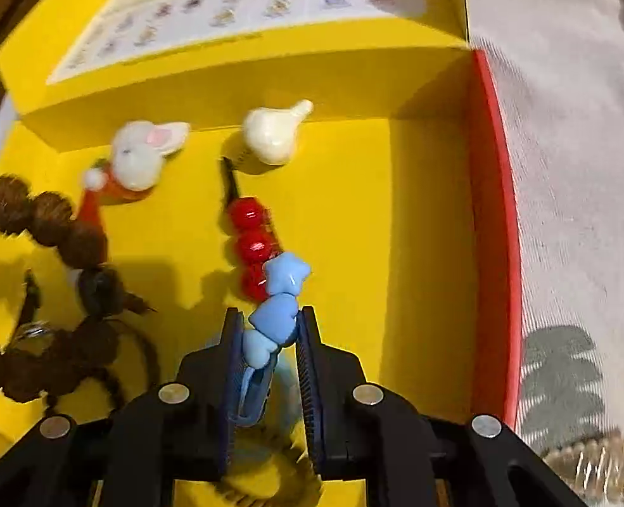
Query: Range to pixel x=133, y=167 in cm? Spell it out.
Result: twenty centimetres
Query: Range to pixel x=295, y=227 in cm? Spell it out.
Result: twenty centimetres
Query: Range to pixel x=175, y=119 in cm? Spell it out.
Result: twenty-three centimetres
Query: Range to pixel x=174, y=307 in cm? Spell it out.
Result: twenty centimetres
Query: Range to pixel x=306, y=364 in cm? Spell it out.
Result: ten centimetres
Query: Range to pixel x=346, y=462 in cm? Spell it out.
Result: seven centimetres
Query: Guess how far pixel x=81, y=100 is from the lens. Give it in cm. Spell it out.
Result: twenty-two centimetres
